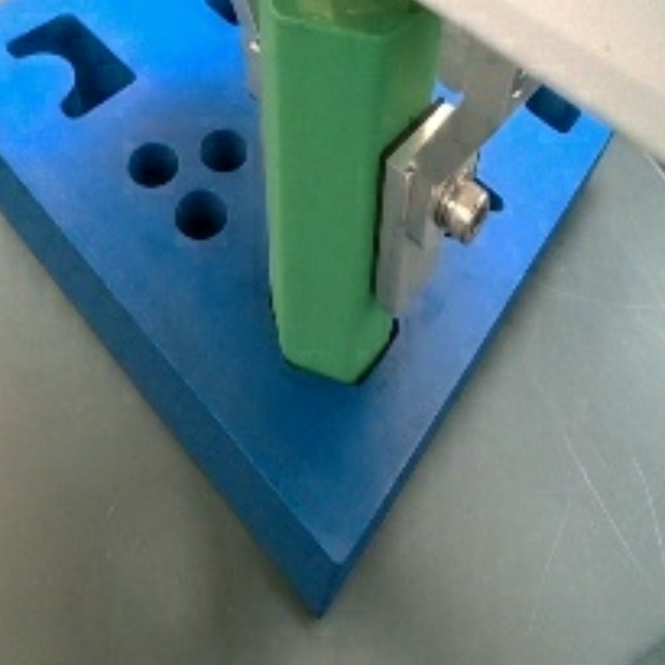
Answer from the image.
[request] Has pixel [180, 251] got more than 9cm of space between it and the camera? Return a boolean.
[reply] true
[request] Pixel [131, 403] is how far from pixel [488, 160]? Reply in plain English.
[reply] ~16.3cm
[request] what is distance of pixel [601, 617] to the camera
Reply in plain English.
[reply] 18.3cm or so.
